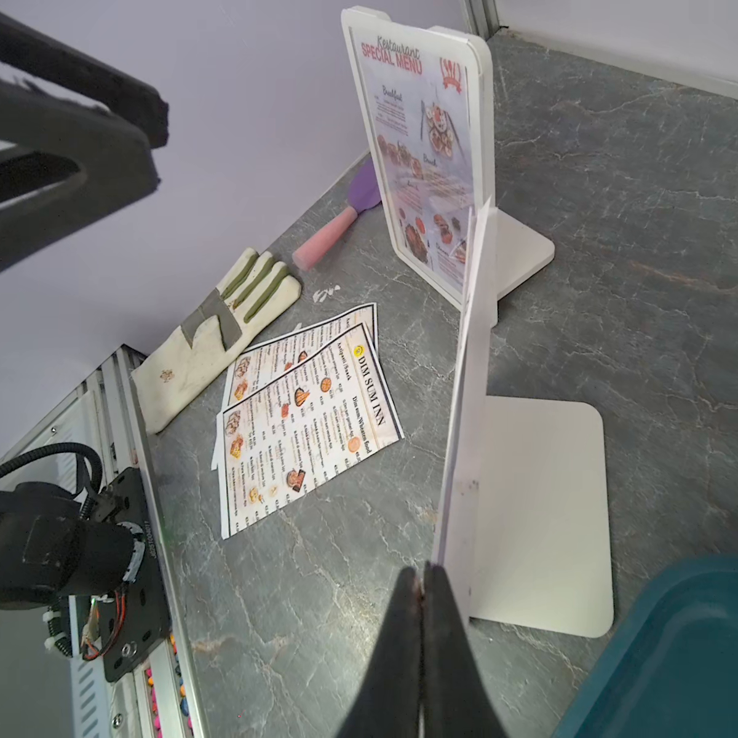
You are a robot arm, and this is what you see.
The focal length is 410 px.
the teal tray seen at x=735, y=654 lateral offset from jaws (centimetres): 18.0 right
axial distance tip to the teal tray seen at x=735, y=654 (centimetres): 7.9
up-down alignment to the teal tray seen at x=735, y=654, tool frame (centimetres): 15.8 down
